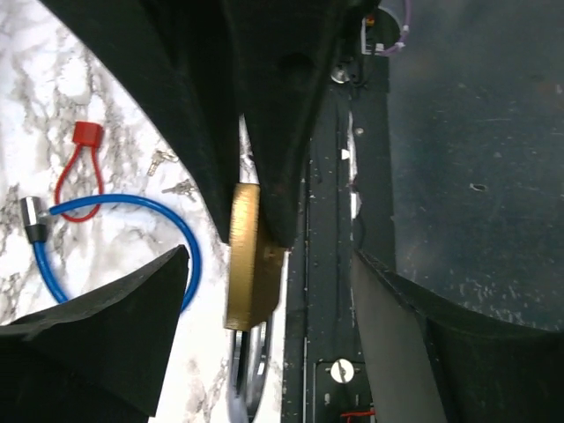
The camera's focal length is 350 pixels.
**Point to the red loop strap, then give the depth in m.**
80,172, 0.479m

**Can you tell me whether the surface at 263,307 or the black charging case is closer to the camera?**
no black charging case in view

